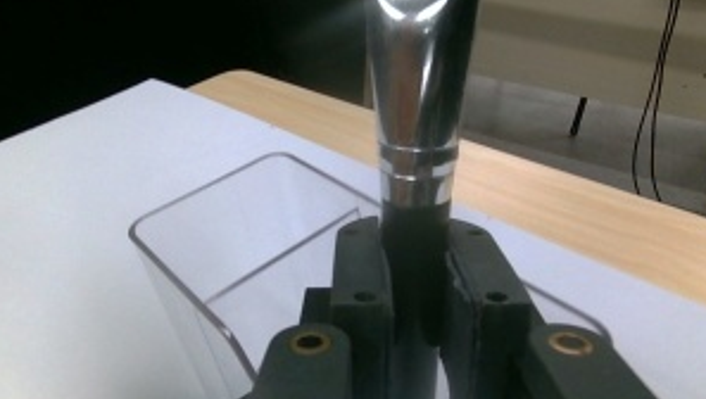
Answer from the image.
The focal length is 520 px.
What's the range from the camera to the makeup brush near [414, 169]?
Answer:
Depth: 7 centimetres.
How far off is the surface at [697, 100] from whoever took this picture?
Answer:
Looks like 117 centimetres.
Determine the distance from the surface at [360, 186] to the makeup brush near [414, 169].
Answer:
Somewhere around 27 centimetres.
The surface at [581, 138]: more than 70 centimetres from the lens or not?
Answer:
yes
